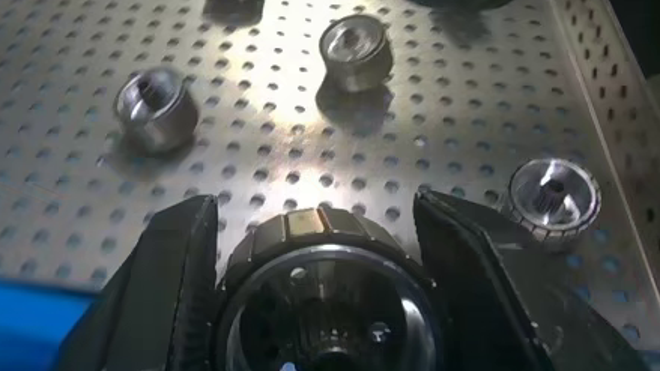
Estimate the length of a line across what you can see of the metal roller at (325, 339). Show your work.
Actual size ≈ 3.3 cm
Endpoints: (214, 339), (444, 339)
Size in pixels = 444 − 214 = 230 px
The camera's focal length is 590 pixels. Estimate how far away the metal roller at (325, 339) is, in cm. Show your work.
Distance from the camera = focal length × actual size / size in pixels = 590 × 3.3 / 230 = 8.5 cm
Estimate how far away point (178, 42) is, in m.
0.337
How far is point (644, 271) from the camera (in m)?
0.240
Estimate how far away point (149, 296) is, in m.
0.072
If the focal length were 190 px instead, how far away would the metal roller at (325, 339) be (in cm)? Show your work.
Distance from the camera = focal length × actual size / size in pixels = 190 × 3.3 / 230 = 2.7 cm
